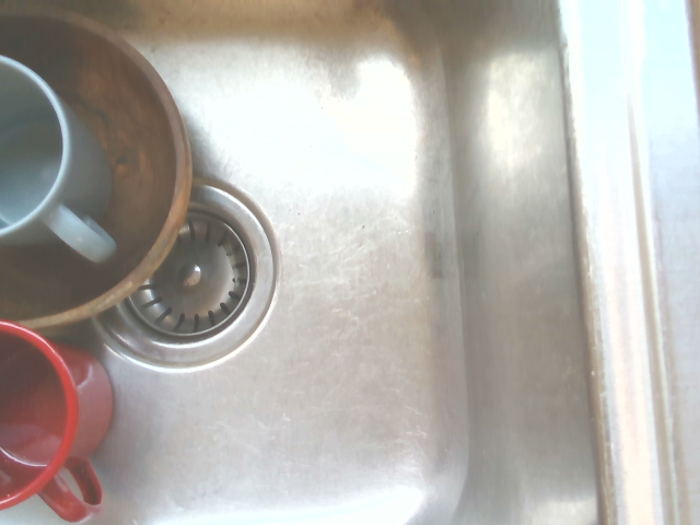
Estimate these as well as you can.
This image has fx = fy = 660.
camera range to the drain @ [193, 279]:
16 in
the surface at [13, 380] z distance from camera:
14 in
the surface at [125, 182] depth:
15 in
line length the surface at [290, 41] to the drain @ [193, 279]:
6 in
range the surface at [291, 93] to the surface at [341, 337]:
6 in
